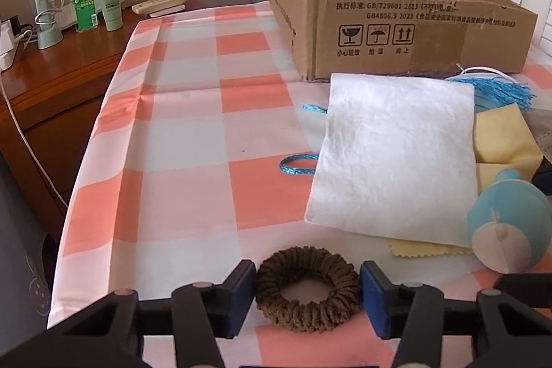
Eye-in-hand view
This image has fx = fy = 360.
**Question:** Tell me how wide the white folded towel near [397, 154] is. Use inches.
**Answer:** 3.7 in

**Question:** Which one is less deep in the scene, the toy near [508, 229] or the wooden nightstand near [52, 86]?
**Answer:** the toy

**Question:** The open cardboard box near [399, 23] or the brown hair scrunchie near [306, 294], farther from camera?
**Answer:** the open cardboard box

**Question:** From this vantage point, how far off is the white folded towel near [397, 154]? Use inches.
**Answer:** 8.2 in

